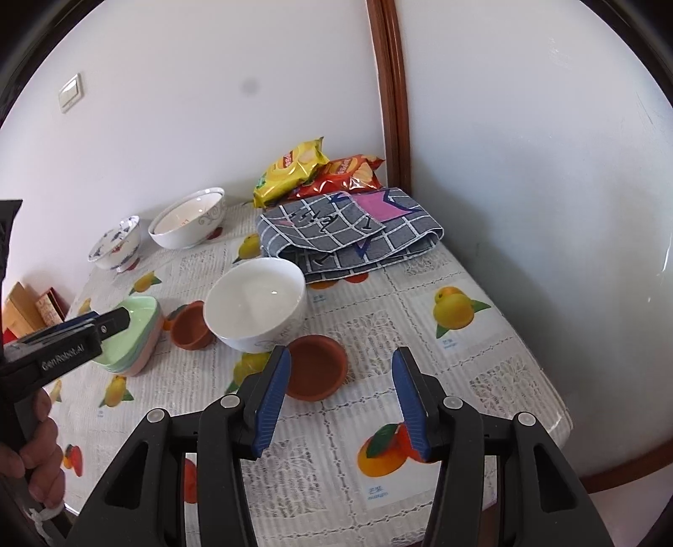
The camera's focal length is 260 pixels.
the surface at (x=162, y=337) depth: 12.5 in.
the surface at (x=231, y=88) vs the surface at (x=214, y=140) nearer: The surface at (x=231, y=88).
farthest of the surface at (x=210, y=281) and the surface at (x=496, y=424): The surface at (x=210, y=281).
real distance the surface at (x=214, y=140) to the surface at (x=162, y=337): 18.4 in.
